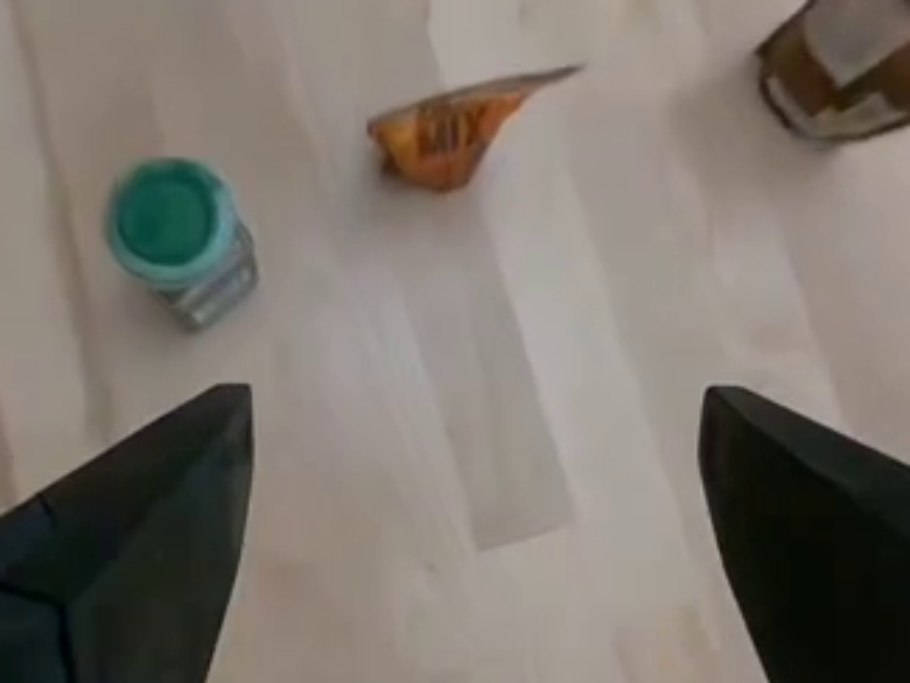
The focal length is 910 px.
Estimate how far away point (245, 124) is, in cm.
43.3
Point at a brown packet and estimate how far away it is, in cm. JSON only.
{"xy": [875, 60], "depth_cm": 39.3}
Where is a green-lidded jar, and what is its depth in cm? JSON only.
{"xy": [177, 233], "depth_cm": 31.6}
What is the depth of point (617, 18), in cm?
46.3
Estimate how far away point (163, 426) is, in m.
0.092
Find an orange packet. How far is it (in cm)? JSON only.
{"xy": [432, 135], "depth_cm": 38.6}
